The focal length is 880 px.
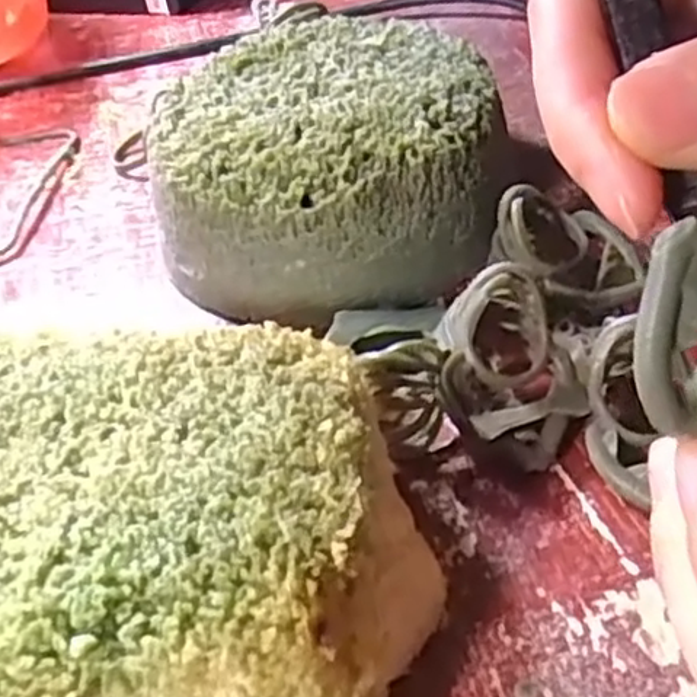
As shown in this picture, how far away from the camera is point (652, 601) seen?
177 millimetres

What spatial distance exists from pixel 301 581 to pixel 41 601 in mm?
41

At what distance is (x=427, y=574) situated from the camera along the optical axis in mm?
175

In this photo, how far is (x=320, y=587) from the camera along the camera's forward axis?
15.0cm

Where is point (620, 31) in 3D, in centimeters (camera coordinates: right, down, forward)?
(4.3, -5.0, 13.1)

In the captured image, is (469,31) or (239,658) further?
(469,31)

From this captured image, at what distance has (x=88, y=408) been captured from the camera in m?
0.179

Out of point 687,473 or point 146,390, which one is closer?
point 687,473

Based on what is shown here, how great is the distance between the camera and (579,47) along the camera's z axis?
0.129 m

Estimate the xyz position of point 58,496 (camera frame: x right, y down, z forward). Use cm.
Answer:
(-5.0, 2.5, 16.5)

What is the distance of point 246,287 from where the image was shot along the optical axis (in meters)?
0.241

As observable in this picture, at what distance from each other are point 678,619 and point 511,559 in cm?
6.2

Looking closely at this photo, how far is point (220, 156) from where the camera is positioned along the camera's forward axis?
0.766 ft

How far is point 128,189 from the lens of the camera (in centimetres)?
30.7

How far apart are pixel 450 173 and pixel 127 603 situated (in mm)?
133

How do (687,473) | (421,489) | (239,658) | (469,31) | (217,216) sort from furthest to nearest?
1. (469,31)
2. (217,216)
3. (421,489)
4. (239,658)
5. (687,473)

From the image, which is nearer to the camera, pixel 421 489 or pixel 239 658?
pixel 239 658

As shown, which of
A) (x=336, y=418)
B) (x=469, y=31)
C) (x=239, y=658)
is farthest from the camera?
(x=469, y=31)

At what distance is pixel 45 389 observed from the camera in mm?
184

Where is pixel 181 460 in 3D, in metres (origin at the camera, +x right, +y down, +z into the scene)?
(-0.029, 0.019, 0.166)

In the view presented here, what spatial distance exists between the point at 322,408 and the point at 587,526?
0.211 feet

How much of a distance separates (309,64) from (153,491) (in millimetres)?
146
